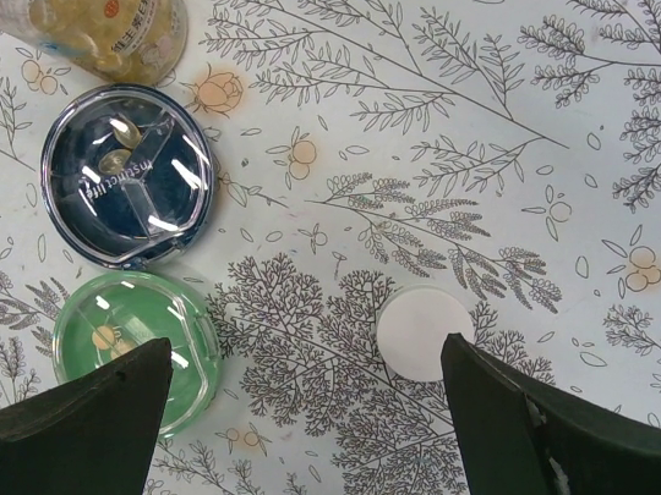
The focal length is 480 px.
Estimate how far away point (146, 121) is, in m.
0.19
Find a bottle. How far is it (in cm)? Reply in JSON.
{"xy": [124, 34], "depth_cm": 16.5}
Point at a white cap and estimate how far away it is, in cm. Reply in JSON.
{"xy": [418, 318], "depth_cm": 19.3}
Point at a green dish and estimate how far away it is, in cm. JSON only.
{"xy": [124, 309], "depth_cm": 20.9}
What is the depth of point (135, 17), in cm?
16.3
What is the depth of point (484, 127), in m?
0.19
